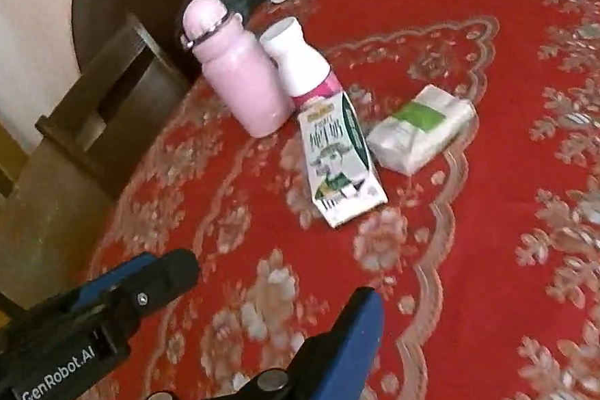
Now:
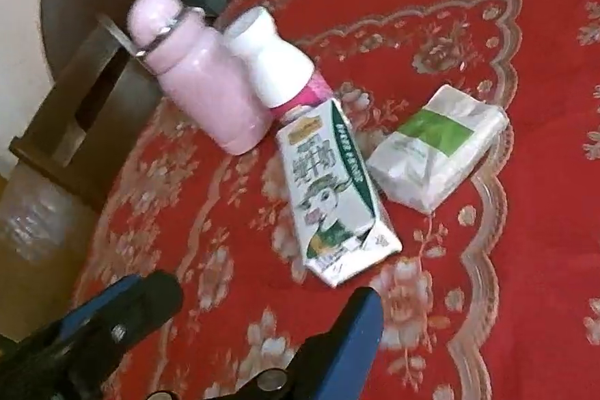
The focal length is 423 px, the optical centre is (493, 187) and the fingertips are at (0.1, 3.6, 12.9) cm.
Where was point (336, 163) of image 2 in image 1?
[343, 135]
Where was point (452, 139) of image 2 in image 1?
[431, 122]
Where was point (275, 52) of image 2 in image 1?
[300, 54]
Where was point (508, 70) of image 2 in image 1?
[480, 76]
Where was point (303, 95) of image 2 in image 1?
[320, 88]
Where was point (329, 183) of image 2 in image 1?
[337, 148]
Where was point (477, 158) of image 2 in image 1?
[449, 137]
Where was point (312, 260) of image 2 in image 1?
[318, 200]
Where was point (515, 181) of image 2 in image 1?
[476, 154]
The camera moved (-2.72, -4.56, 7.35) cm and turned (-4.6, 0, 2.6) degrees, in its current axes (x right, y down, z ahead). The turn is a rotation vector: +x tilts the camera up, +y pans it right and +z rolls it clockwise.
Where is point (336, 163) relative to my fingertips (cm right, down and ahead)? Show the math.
Match in image 1: (343, 135)
Lens distortion: small
With the camera's turn undone = (343, 135) rotated by (4.6, 0, -2.6) degrees = (338, 107)
Disparity in y = 107 - 163 = -56 px
Pixels from centre = 107 - 187 = -80 px
Depth = (focal length × move down - pixels from centre × move ahead) / disparity = (423 × (-4.56) - (-80) × 7.35) / (-56) = (-1928.88 - (-588)) / (-56) = -1340.88 / (-56) = 23.9 cm
Right of the camera ≈ -9.3 cm
Down from the camera ≈ -1.5 cm
From the fingertips = (right, down, depth) - fingertips = (-9.3, -1.5, 23.9) - (0.1, 3.6, 12.9) = (-9.4, -5.1, 11.0) cm
If I closed now, would that point be between the fingertips? no
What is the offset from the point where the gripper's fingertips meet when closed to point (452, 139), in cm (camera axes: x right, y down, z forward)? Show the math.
Match in image 1: (431, 122)
Lens distortion: small
With the camera's turn undone = (431, 122) rotated by (4.6, 0, -2.6) degrees = (426, 90)
Disparity in y = 90 - 139 = -49 px
Pixels from centre = 90 - 187 = -97 px
Depth = (focal length × move down - pixels from centre × move ahead) / disparity = (423 × (-4.56) - (-97) × 7.35) / (-49) = (-1928.88 - (-712.95)) / (-49) = -1215.93 / (-49) = 24.8 cm
Right of the camera = (x - centre x) × depth / focal length = (452 - 493) × 24.8 / 423 = -2.4 cm
Down from the camera = (y - centre y) × depth / focal length = (139 - 187) × 24.8 / 423 = -2.8 cm
From the fingertips = (right, down, depth) - fingertips = (-2.4, -2.8, 24.8) - (0.1, 3.6, 12.9) = (-2.5, -6.4, 11.9) cm
If I closed now, would that point be between the fingertips? no
